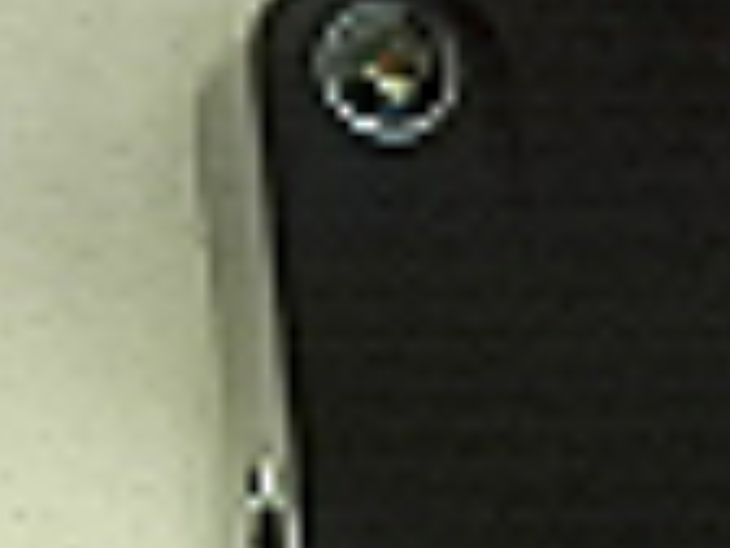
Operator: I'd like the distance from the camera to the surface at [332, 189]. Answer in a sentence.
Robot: The surface at [332, 189] lies at roughly 469 millimetres from the camera.
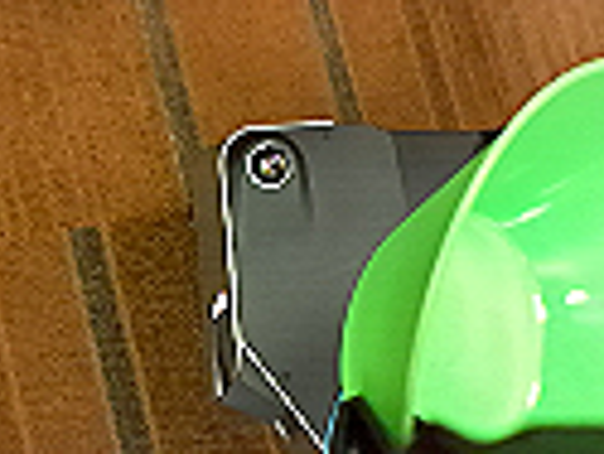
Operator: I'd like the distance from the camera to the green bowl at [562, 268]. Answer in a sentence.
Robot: The green bowl at [562, 268] lies at roughly 185 millimetres from the camera.
